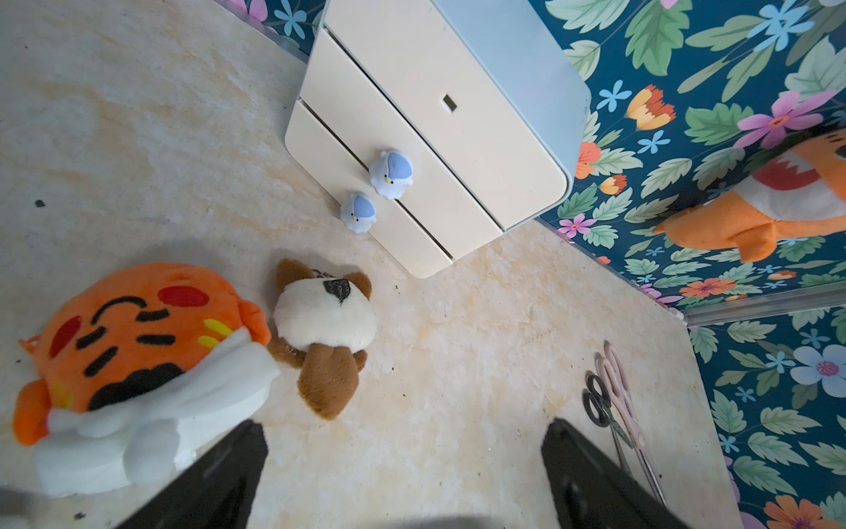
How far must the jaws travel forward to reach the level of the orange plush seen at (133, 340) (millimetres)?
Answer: approximately 40mm
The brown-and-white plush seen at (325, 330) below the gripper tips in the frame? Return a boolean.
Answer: false
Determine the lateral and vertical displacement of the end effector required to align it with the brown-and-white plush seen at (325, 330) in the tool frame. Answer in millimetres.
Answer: left 57mm / down 38mm
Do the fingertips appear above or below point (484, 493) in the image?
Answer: above
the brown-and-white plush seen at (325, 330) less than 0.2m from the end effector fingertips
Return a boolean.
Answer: true
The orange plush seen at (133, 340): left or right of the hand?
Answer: left
